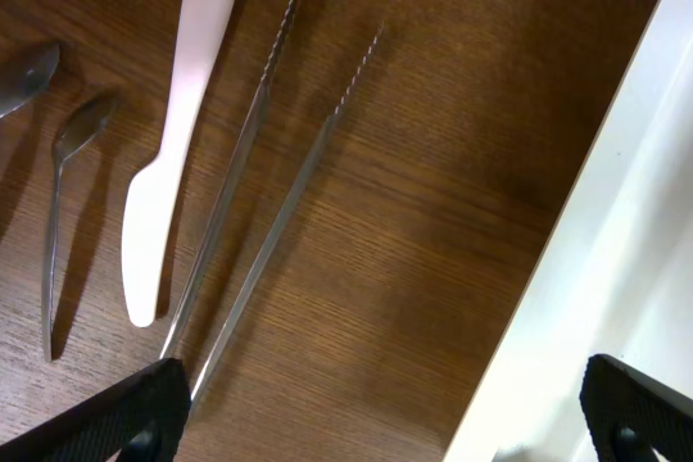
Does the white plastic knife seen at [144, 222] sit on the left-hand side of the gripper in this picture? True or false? true
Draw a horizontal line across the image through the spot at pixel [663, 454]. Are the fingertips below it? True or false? false
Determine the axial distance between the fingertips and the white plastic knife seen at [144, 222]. 107 mm
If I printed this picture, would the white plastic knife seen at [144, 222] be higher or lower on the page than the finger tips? higher
